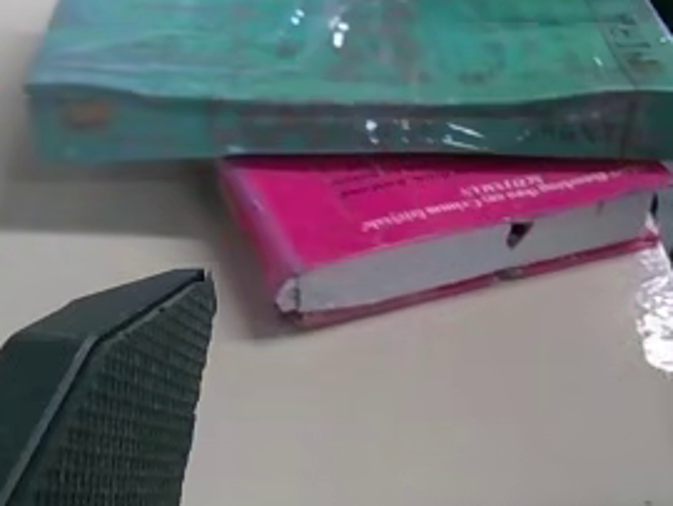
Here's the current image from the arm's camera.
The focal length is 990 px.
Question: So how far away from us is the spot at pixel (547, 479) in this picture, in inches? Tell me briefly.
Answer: The camera sees the spot at pixel (547, 479) at a depth of 10.5 in.

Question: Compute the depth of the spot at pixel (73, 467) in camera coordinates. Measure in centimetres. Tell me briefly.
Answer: The depth of the spot at pixel (73, 467) is 7.2 cm.

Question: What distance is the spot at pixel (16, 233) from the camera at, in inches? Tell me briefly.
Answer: Seen from the camera, the spot at pixel (16, 233) lies at a depth of 13.3 in.

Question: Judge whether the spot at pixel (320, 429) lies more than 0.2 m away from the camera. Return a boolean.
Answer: true

